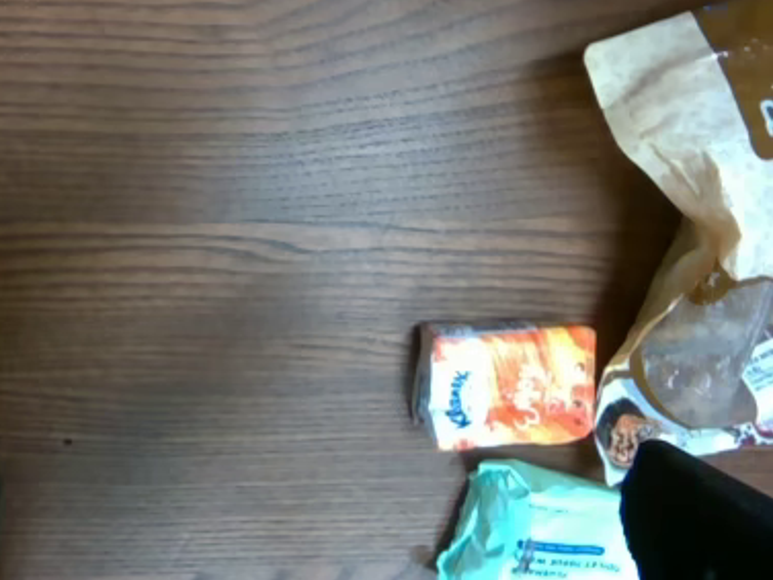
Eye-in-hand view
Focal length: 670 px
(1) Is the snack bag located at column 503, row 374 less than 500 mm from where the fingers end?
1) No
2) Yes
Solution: 2) Yes
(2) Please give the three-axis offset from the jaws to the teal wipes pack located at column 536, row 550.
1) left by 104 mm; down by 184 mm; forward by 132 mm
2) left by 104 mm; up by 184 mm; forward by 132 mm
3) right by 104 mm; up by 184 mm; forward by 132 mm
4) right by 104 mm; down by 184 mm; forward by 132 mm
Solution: 4) right by 104 mm; down by 184 mm; forward by 132 mm
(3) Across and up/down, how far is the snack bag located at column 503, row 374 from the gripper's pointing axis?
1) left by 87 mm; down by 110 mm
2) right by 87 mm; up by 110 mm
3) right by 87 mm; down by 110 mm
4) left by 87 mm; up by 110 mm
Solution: 3) right by 87 mm; down by 110 mm
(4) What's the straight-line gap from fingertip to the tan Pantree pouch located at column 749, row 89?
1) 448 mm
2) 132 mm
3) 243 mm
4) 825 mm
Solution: 3) 243 mm
